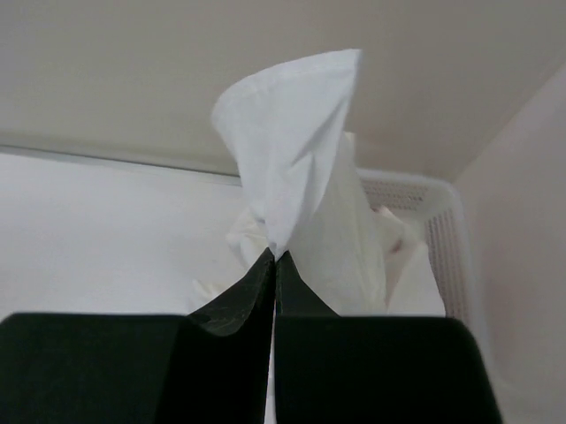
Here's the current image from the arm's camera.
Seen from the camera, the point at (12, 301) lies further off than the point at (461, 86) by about 0.13m.
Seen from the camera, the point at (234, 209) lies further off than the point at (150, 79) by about 0.19m.
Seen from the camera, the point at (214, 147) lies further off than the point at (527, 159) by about 0.17m.
